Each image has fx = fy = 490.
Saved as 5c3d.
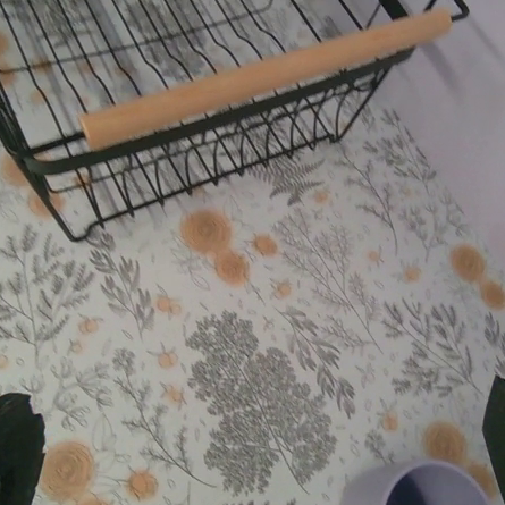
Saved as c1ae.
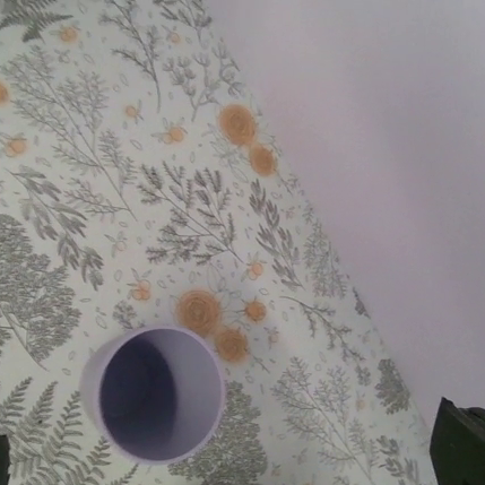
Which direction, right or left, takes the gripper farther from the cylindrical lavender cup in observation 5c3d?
left
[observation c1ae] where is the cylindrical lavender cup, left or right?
left
